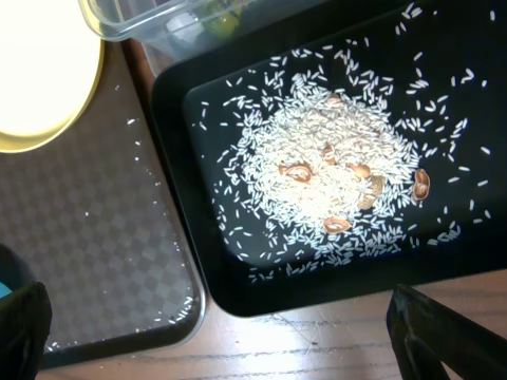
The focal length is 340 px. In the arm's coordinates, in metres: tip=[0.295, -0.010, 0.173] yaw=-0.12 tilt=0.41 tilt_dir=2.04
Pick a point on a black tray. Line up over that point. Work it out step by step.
Black tray: at (503, 46)
Going straight down, the gripper lands at: (270, 214)
Offset right in the picture ≈ 0.147 m
Offset up in the picture ≈ 0.115 m
Picture right, in the arm's axes = (cos(yaw), sin(yaw)) = (cos(-0.12), sin(-0.12)) = (0.993, -0.120)
Picture up, in the arm's axes = (-sin(yaw), cos(yaw)) = (0.120, 0.993)
Move = offset right * picture right + offset up * picture up = 0.147 * (0.993, -0.120) + 0.115 * (0.120, 0.993) = (0.160, 0.097) m
Goal = tip + move = (0.295, -0.010) + (0.160, 0.097) = (0.455, 0.087) m
Length of the move = sqrt(0.160^2 + 0.097^2) = 0.187 m
Lined up to begin with (within 0.02 m)? 0.187 >= 0.02, so no
